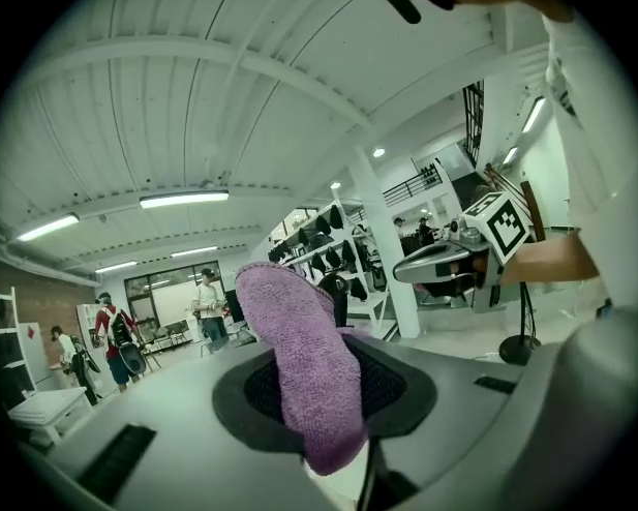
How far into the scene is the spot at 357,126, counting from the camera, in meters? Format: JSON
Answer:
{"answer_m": 1.8}
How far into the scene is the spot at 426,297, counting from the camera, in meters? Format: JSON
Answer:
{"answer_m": 2.0}
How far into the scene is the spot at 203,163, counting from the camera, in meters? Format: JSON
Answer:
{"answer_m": 1.6}
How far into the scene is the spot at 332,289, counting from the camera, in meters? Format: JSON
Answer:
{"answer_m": 1.0}
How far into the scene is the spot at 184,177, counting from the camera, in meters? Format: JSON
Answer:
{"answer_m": 1.7}
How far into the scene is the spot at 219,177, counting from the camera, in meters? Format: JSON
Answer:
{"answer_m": 2.0}
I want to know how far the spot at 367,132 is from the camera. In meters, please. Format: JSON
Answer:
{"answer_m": 1.7}
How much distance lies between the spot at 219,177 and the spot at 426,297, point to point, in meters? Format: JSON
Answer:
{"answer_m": 3.6}
